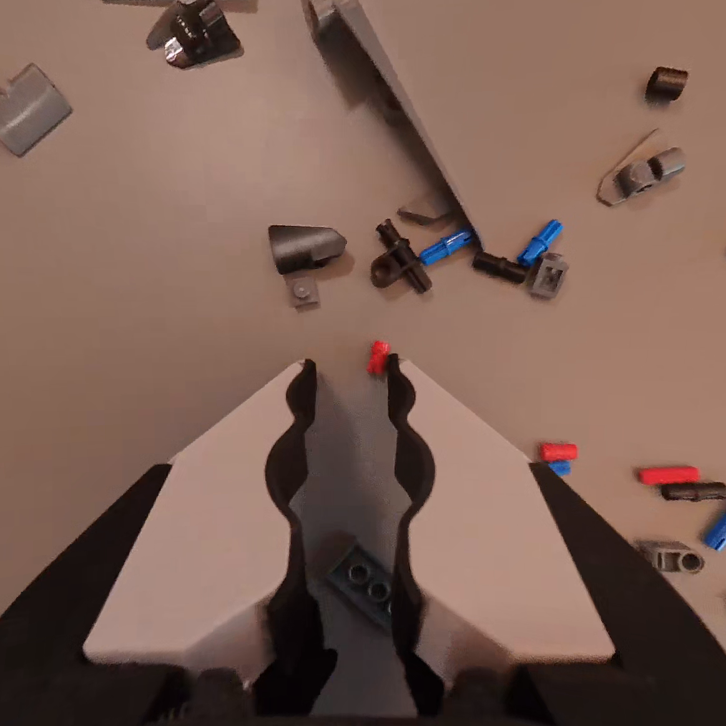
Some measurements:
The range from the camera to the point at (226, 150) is 165 millimetres.
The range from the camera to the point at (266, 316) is 160 millimetres.
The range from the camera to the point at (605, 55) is 160 millimetres.
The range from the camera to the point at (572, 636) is 62 millimetres.
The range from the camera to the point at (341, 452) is 156 millimetres.
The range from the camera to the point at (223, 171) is 165 millimetres.
